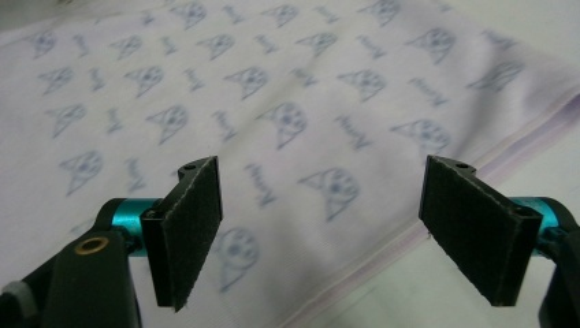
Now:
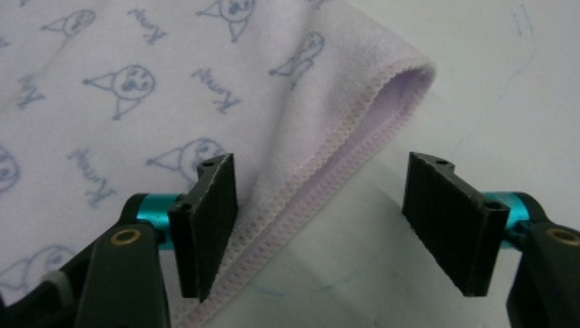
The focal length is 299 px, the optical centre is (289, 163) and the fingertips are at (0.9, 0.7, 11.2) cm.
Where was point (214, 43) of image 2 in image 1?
[421, 63]
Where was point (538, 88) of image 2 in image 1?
out of view
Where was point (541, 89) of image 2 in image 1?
out of view
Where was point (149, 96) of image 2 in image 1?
[381, 90]
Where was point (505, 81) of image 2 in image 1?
out of view
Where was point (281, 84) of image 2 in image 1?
[476, 93]
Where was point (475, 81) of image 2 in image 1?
out of view
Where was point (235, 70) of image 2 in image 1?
[441, 81]
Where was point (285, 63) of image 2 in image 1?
[478, 81]
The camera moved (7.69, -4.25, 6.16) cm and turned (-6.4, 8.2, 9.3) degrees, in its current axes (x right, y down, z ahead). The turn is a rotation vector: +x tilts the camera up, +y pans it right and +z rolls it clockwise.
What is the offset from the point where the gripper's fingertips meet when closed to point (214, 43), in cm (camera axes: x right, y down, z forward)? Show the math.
Same point in image 1: (421, 63)
Lens distortion: small
Without the rotation = (421, 63) rotated by (6.4, -8.2, -9.3) degrees = (357, 13)
Parallax in x = 357 - 214 = 143 px
Pixels from centre = 357 - 289 = 68 px
Depth = (focal length * move right - pixels from centre * move ahead) / parallax = (299 * 7.69 - 68 * 6.16) / 143 = (2299.31 - 418.88) / 143 = 1880.43 / 143 = 13.1 cm
Right of the camera = (x - centre x) * depth / focal length = (214 - 289) * 13.1 / 299 = -3.3 cm
Down from the camera = (y - centre y) * depth / focal length = (43 - 163) * 13.1 / 299 = -5.3 cm
Offset = (right, down, depth) - fingertips = (-3.3, -5.3, 13.1) - (0.9, 0.7, 11.2) = (-4.2, -6.0, 1.9) cm
Between the fingers? no
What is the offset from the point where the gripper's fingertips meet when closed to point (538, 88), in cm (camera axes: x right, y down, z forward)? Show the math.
Same point in image 1: out of view, so can't triangulate
Estimated depth ~ 12.2 cm
Right of the camera = (x - centre x) * depth / focal length = (538 - 289) * 12.2 / 299 = 10.2 cm
Down from the camera = (y - centre y) * depth / focal length = (88 - 163) * 12.2 / 299 = -3.1 cm
Offset = (right, down, depth) - fingertips = (10.2, -3.1, 12.2) - (0.9, 0.7, 11.2) = (9.3, -3.8, 1.0) cm
Between the fingers? no
